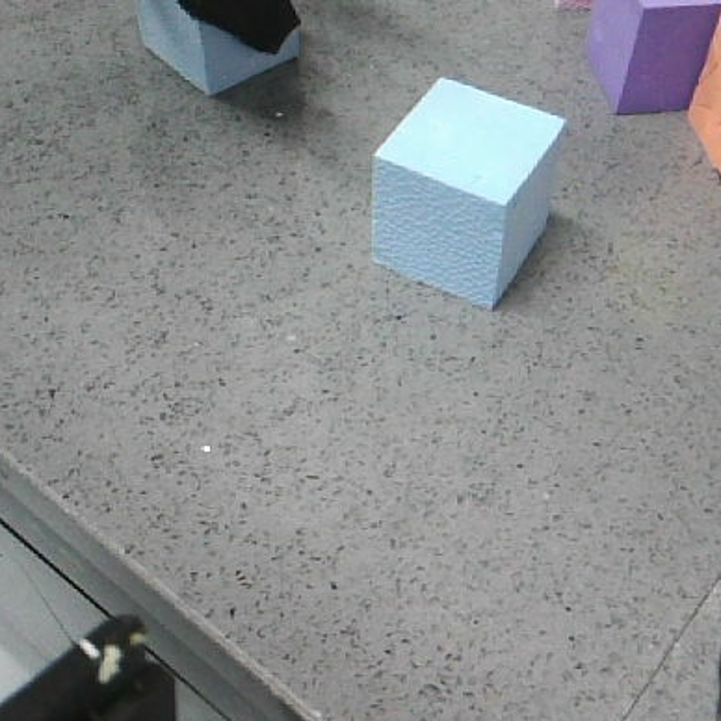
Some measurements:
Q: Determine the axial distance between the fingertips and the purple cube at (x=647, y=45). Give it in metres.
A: About 0.393 metres
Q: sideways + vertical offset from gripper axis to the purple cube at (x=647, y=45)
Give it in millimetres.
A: 105 millimetres right and 86 millimetres up
